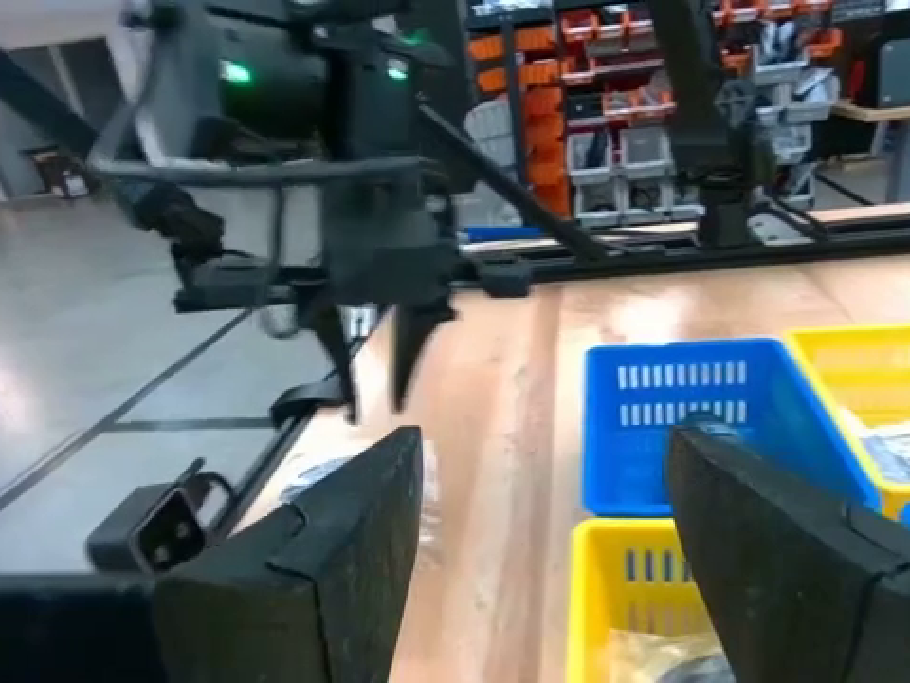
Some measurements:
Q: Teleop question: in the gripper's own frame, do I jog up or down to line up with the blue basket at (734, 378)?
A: Down
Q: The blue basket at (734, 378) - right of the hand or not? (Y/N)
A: Y
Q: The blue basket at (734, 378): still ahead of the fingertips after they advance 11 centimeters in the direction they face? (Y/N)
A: Y
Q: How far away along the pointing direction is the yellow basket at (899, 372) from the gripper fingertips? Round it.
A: 23 centimeters
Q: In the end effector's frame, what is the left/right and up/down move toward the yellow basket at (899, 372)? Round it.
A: Right 23 centimeters; down 8 centimeters
